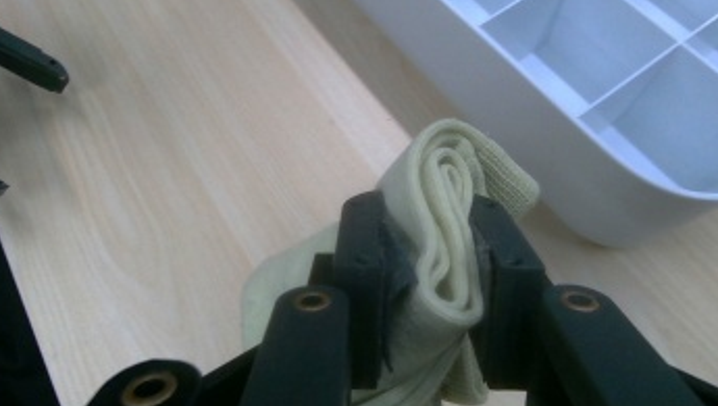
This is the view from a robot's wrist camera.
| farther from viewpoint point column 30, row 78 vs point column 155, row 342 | point column 30, row 78 |
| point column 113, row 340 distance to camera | 9.2 inches |
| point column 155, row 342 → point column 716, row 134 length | 11.1 inches |
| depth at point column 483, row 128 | 9.3 inches |
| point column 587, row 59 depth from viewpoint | 9.4 inches |
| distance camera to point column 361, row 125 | 10.2 inches |
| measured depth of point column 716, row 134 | 7.6 inches |
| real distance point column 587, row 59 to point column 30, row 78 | 12.4 inches |
